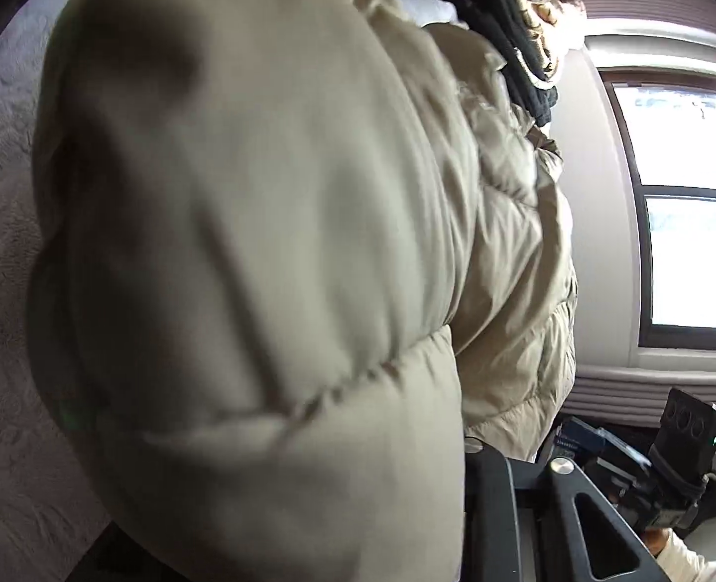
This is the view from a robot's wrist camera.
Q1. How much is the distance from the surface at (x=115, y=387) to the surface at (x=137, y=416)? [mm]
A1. 6 millimetres

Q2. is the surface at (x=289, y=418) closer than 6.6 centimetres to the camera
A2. yes

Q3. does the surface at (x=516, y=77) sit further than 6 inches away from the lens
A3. yes

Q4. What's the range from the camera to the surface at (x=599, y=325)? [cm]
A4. 95.7 centimetres

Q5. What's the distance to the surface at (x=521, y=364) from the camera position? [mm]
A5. 149 millimetres

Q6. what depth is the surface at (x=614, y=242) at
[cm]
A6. 88.4 centimetres

